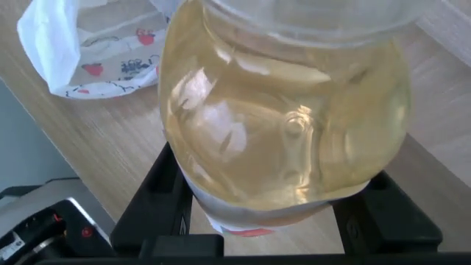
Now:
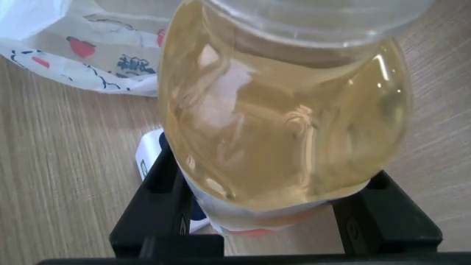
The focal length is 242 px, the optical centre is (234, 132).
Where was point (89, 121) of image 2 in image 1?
[124, 115]
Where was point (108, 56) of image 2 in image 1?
[112, 67]
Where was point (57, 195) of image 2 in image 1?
[129, 162]
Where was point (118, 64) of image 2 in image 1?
[122, 70]
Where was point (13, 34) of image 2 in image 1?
[63, 82]
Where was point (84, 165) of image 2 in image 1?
[135, 142]
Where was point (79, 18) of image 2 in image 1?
[81, 47]
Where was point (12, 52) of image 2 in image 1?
[66, 92]
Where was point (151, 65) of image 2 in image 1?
[144, 61]
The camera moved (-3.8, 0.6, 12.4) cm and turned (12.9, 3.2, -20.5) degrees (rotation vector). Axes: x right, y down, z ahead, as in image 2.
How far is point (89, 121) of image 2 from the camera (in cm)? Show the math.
Match in image 1: (124, 115)
Lens distortion: small
Corrected for the turn = (124, 115) rotated by (-12.9, -3.2, 20.5) degrees = (112, 128)
Parallax in x = 112 - 89 = 23 px
Pixels from centre = 112 - 234 = -122 px
Depth = (focal length * move right - pixels from centre * move ahead) / parallax = (242 * (-3.8) - (-122) * 12.4) / 23 = (-919.6 - (-1512.8)) / 23 = 593.2 / 23 = 25.8 cm
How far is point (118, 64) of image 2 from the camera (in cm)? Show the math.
Match in image 1: (122, 70)
Lens distortion: small
Corrected for the turn = (122, 70) rotated by (-12.9, -3.2, 20.5) degrees = (130, 87)
Parallax in y = 87 - 64 = 23 px
Pixels from centre = 87 - 132 = -45 px
Depth = (focal length * move down - pixels from centre * move ahead) / parallax = (242 * 0.6 - (-45) * 12.4) / 23 = (145.2 - (-558)) / 23 = 703.2 / 23 = 30.6 cm
